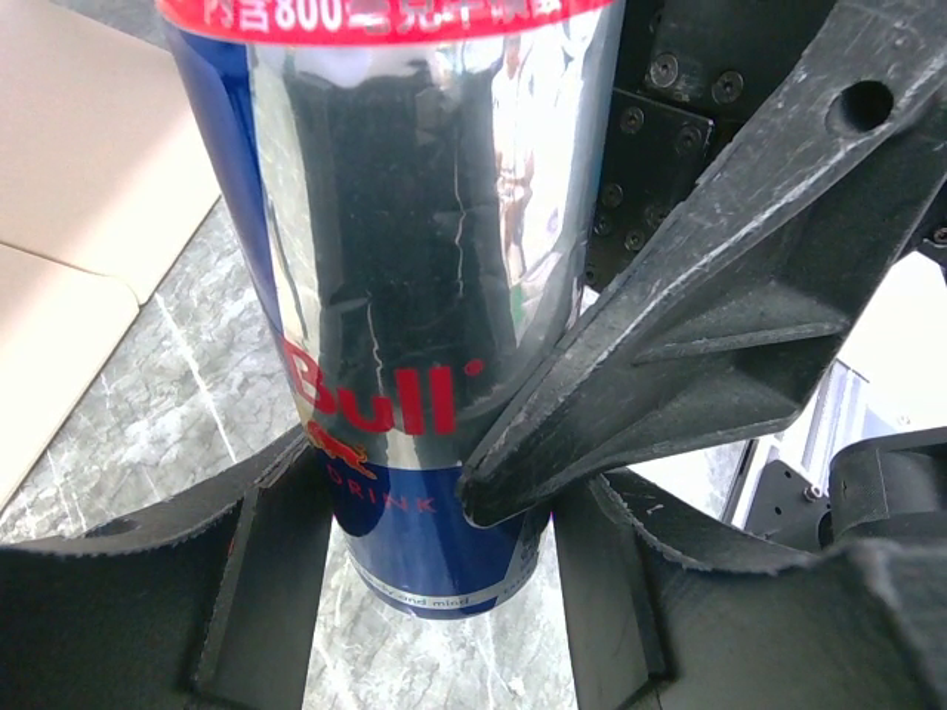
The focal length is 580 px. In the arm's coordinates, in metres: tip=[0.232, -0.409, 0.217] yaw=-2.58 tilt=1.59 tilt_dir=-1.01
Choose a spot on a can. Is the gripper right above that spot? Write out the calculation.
Can: at (406, 148)
Spot straight below the gripper: (323, 629)
Error right in the picture ≈ -0.033 m (measured in the arm's xy plane; from this camera angle, the point appears right of the landing spot)
Error up in the picture ≈ -0.026 m (measured in the arm's xy plane; from this camera angle, the point appears above the landing spot)
Picture right, in the arm's axes = (cos(yaw), sin(yaw)) = (cos(-2.58), sin(-2.58)) = (-0.846, -0.533)
Picture up, in the arm's axes = (-sin(yaw), cos(yaw)) = (0.533, -0.846)
Move = error right * picture right + error up * picture up = -0.033 * (-0.846, -0.533) + (-0.026) * (0.533, -0.846) = (0.014, 0.040) m
Target = tip + move = (0.232, -0.409) + (0.014, 0.040) = (0.246, -0.369) m
Distance to move = sqrt(0.014^2 + 0.040^2) = 0.042 m
Lined up (within 0.02 m)? 0.042 >= 0.02, so no
